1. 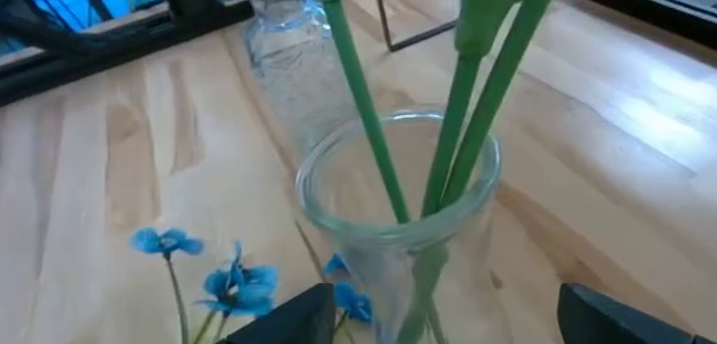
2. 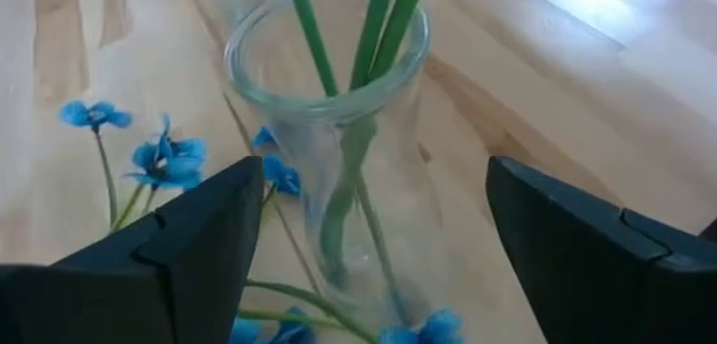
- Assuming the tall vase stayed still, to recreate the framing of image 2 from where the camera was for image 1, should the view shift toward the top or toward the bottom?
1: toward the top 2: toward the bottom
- 2
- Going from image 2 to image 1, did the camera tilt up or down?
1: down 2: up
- 2
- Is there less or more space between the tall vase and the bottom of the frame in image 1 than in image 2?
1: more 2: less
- 2
